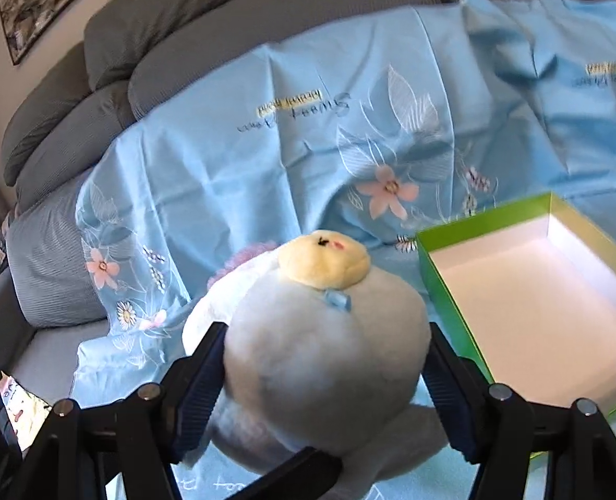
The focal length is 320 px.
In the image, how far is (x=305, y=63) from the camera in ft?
1.38

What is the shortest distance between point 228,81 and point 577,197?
611 millimetres

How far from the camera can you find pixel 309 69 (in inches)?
16.50

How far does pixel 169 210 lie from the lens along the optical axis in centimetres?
52.3

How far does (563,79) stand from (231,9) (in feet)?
2.11

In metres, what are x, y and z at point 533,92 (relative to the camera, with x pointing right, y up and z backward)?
(0.356, 0.253, -0.373)

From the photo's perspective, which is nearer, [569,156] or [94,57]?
[569,156]

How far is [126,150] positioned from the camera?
1.715 ft

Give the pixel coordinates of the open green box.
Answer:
(446, 291)

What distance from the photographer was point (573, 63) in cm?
29.2

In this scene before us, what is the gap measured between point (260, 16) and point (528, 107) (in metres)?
0.52

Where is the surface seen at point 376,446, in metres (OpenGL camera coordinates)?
(0.021, -0.064, -0.088)

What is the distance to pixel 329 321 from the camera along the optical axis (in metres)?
0.09

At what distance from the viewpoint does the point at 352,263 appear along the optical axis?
0.312 feet

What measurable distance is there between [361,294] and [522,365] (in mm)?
262

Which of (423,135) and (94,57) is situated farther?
(94,57)

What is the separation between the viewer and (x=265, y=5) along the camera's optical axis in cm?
50.5
